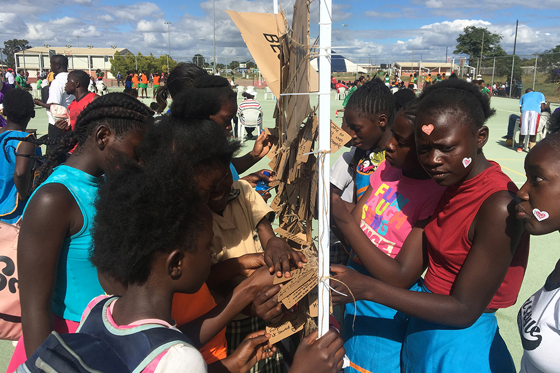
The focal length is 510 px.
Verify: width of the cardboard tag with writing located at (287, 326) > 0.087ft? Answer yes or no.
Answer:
Yes
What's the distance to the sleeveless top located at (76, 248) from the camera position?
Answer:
4ft
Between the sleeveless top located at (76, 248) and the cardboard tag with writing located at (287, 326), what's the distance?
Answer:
2ft
